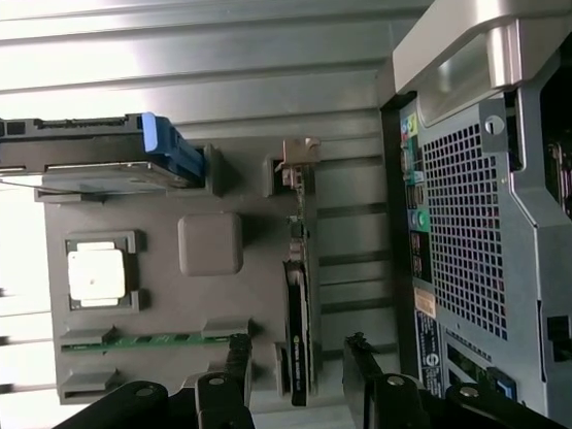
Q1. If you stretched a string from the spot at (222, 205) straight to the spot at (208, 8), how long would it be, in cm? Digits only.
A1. 16.2

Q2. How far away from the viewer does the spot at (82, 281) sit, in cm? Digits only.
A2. 30.4

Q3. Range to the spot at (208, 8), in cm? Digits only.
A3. 33.3

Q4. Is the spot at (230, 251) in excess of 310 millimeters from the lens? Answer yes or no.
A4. No.

